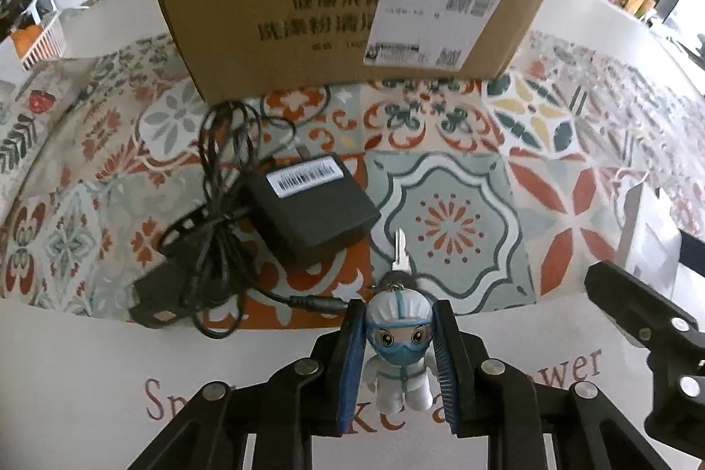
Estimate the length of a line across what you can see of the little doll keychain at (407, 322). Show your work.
Actual size ≈ 2.4 cm
Endpoints: (365, 324), (433, 321)
Apparent size = √((433 - 365)² + (324 - 321)²) = 68 px
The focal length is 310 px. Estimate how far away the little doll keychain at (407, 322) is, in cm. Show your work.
Depth = focal length · actual size / apparent size = 310 · 2.4 / 68 = 10.9 cm
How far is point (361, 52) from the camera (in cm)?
17.8
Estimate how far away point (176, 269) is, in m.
0.12
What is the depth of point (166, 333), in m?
0.13
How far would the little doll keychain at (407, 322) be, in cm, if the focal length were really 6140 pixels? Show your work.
Depth = focal length · actual size / apparent size = 6140 · 2.4 / 68 = 216.7 cm
